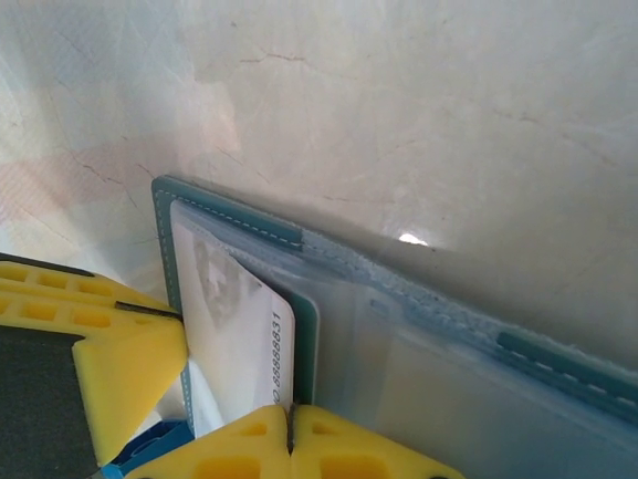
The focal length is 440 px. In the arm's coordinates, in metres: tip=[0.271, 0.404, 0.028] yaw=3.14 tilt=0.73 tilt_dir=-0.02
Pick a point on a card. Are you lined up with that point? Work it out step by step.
Card: at (239, 321)
Spot straight below the gripper: (312, 411)
Error right in the image: about -0.021 m
Error up in the image: about 0.016 m
Image right, in the arm's axes = (cos(yaw), sin(yaw)) = (cos(3.14), sin(3.14)) = (-1.000, 0.002)
Image up, in the arm's axes = (-sin(yaw), cos(yaw)) = (-0.002, -1.000)
Move = error right * image right + error up * image up = -0.021 * (-1.000, 0.002) + 0.016 * (-0.002, -1.000) = (0.021, -0.016) m
Goal = tip + move = (0.271, 0.404) + (0.021, -0.016) = (0.292, 0.388) m
Distance to move = sqrt(0.021^2 + (-0.016)^2) = 0.026 m
Lined up (within 0.02 m)? 0.026 >= 0.02, so no
